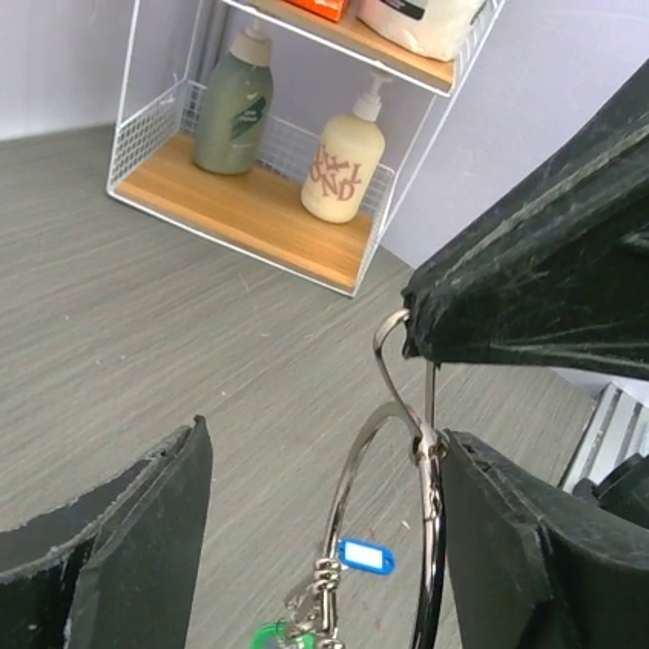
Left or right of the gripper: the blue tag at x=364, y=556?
Right.
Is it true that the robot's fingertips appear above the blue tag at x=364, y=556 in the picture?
Yes.
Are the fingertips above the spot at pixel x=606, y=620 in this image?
Yes.
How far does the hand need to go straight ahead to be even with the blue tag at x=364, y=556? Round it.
11 cm.
